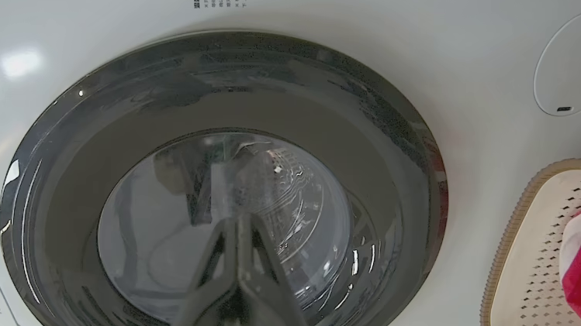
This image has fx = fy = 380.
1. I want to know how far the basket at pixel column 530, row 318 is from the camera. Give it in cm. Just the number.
52.5
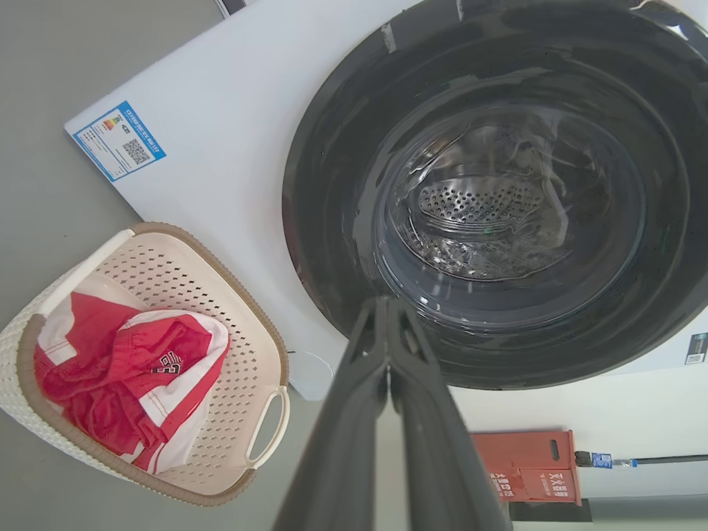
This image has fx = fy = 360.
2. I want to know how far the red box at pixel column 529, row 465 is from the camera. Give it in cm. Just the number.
136.8
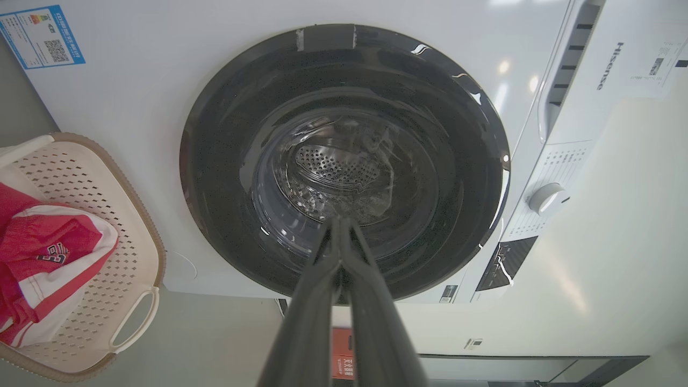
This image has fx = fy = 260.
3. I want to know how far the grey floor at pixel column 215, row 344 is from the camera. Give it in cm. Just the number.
90.6
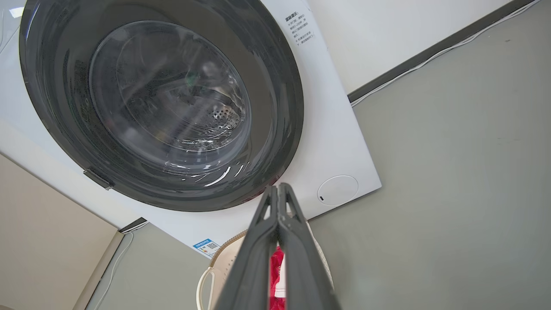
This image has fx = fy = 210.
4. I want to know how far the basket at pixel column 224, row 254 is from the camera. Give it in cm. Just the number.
56.0
